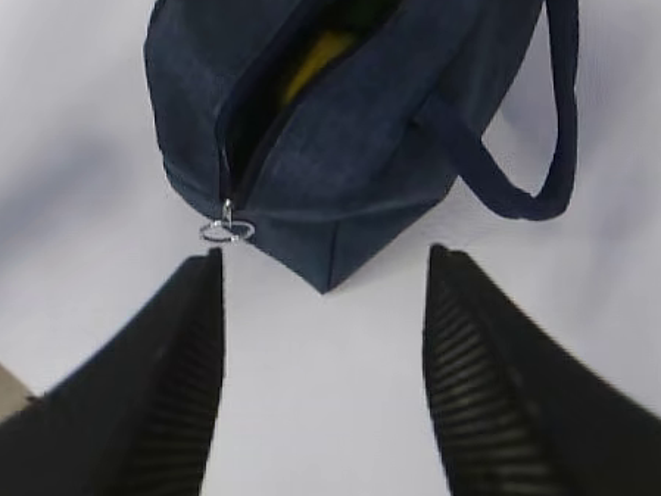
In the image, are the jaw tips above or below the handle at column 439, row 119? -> below
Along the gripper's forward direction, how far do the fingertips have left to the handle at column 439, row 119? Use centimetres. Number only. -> 17.9
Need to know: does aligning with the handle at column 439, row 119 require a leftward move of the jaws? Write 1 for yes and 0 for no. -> 0
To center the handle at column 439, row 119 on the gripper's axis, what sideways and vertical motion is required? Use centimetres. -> 5.2 right, then 4.1 down
